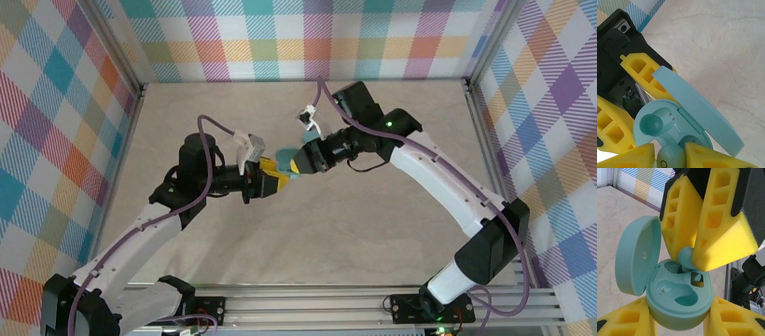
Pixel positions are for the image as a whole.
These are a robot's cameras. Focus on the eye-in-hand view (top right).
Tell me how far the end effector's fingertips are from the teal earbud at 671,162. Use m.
0.014
